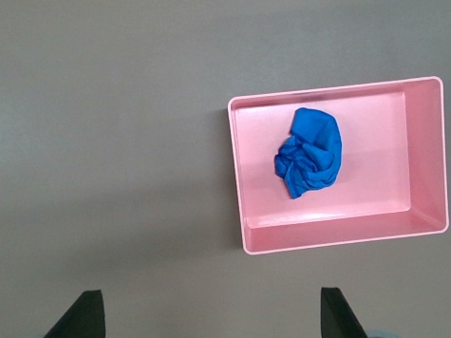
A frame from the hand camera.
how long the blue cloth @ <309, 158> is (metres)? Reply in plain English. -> The longest side of the blue cloth @ <309, 158> is approximately 0.153 metres.
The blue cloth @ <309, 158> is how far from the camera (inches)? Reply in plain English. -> The blue cloth @ <309, 158> has a depth from the camera of 23.5 inches.
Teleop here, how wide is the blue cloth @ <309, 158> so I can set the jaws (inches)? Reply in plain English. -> In reality, the blue cloth @ <309, 158> is 3.9 inches wide.
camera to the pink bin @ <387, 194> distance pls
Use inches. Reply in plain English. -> The distance between the lens and the pink bin @ <387, 194> is 25.7 inches.
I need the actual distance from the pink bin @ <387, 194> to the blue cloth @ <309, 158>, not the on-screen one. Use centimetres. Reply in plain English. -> The 3D distance between the pink bin @ <387, 194> and the blue cloth @ <309, 158> comes to 17.3 centimetres.
